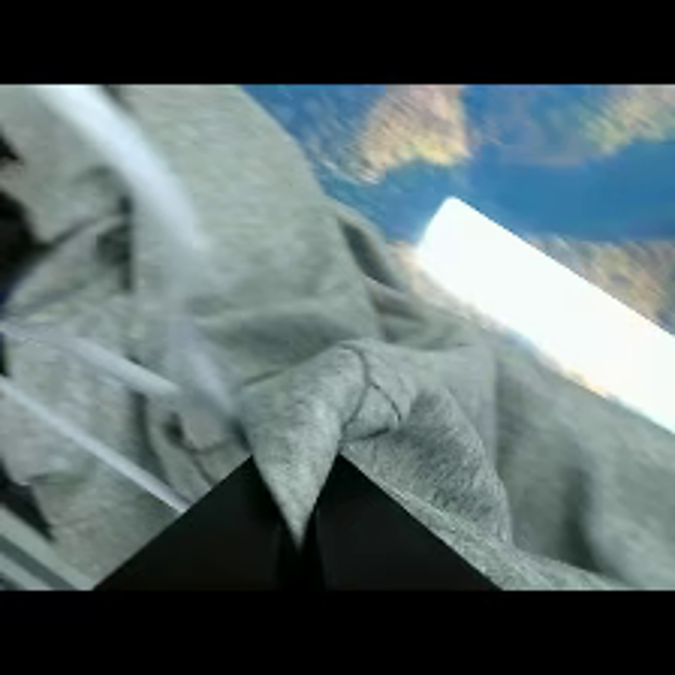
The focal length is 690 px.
Estimate the camera's range to the surface at (549,143). The surface at (549,143) sits about 0.477 metres away.
Estimate the camera's range to the surface at (577,311). The surface at (577,311) sits about 0.465 metres away.
Estimate the camera's range to the surface at (384,167). The surface at (384,167) sits about 0.490 metres away.
Estimate the camera's range to the surface at (637,393). The surface at (637,393) sits about 0.454 metres away.
Estimate the camera's range to the surface at (586,134). The surface at (586,134) sits about 0.468 metres away.
Estimate the camera's range to the surface at (628,227). The surface at (628,227) sits about 0.469 metres away.
Quick check: how far is the surface at (577,311) from the surface at (384,167)? Around 0.166 metres.
